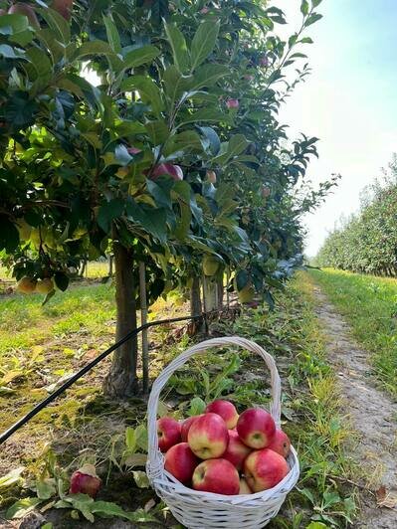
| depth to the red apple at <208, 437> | 40.3 inches |
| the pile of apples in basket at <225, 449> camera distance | 41.5 inches |
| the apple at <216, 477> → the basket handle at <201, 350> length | 9.6 inches |
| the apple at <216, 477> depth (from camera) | 39.0 inches |
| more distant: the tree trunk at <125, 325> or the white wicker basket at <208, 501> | the tree trunk |
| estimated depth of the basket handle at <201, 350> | 44.8 inches |
